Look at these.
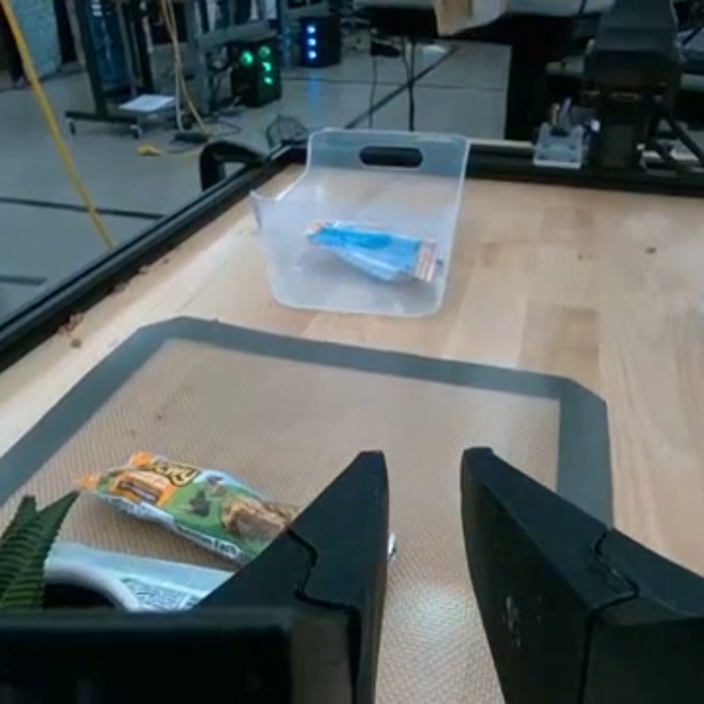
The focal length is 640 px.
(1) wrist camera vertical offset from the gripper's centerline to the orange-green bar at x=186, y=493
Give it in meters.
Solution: Down: 0.090 meters
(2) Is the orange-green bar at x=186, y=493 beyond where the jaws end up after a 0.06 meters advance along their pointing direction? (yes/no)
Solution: Yes
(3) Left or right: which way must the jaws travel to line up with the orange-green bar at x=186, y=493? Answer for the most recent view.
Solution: Left
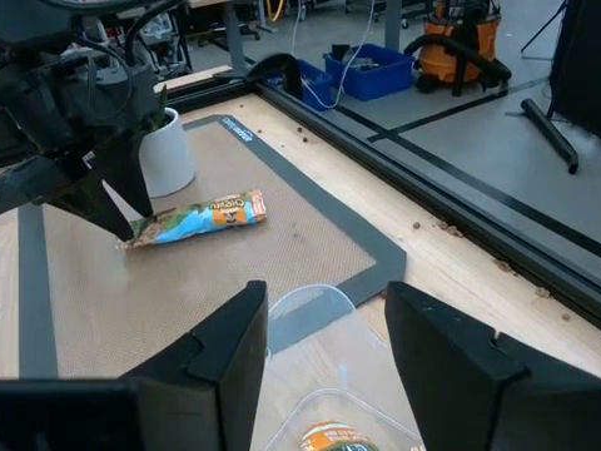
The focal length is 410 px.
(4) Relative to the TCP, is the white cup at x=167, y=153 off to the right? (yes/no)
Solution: No
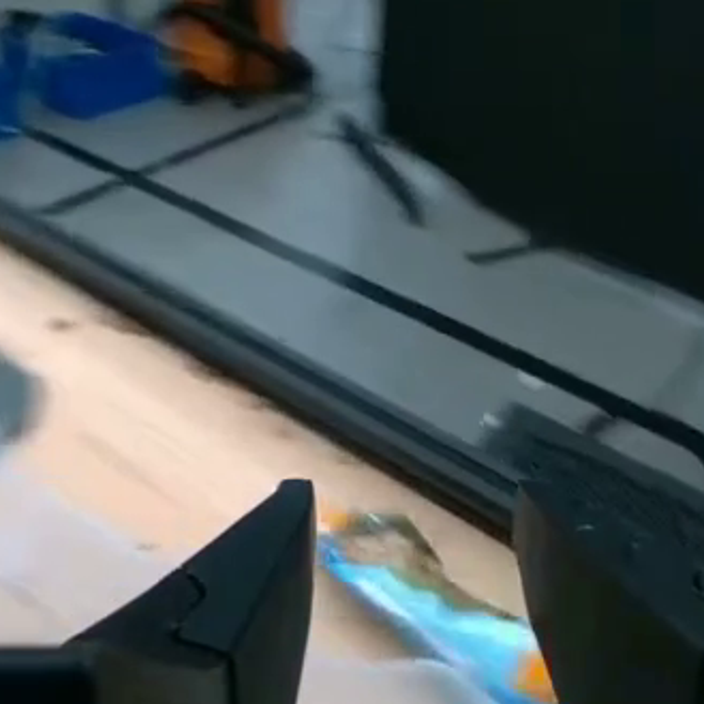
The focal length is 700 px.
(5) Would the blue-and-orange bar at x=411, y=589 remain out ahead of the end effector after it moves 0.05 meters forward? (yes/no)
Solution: Yes
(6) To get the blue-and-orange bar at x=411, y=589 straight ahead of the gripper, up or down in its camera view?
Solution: Down
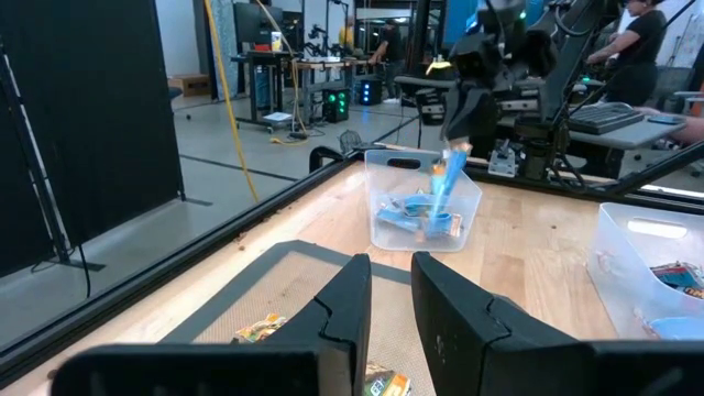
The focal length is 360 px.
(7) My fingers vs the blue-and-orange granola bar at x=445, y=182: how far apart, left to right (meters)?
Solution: Right: 0.106 meters
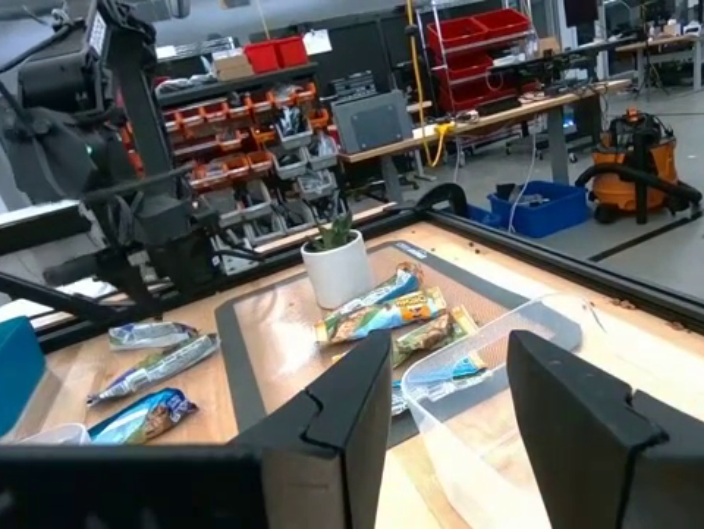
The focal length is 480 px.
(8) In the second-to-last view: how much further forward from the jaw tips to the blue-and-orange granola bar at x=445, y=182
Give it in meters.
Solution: 0.350 meters
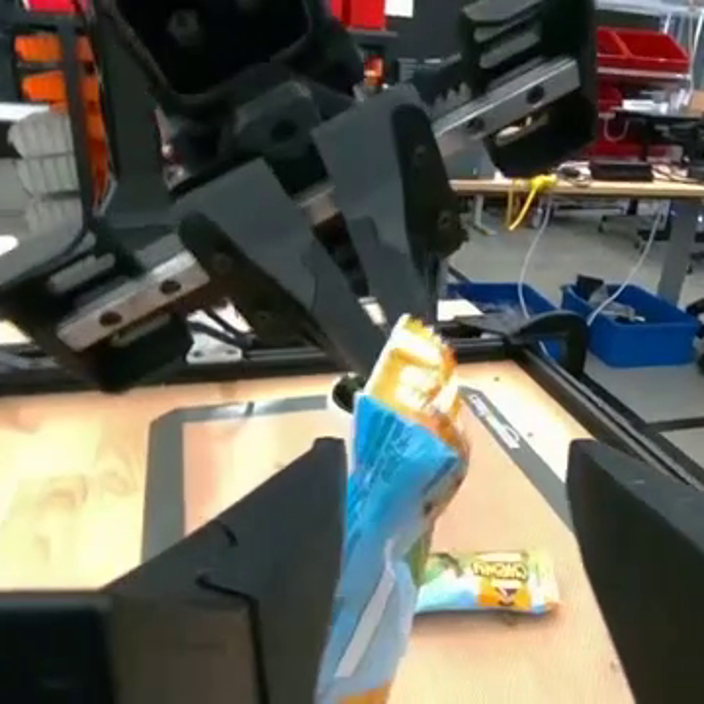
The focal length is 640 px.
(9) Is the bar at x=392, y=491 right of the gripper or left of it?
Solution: Left
